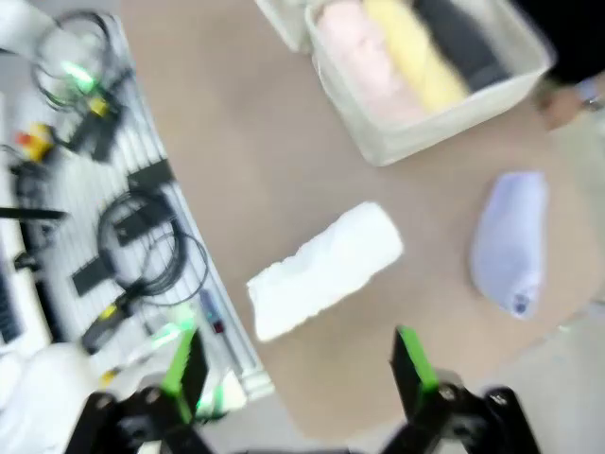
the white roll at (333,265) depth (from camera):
413mm.
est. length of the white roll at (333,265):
208mm.
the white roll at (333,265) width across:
86mm.
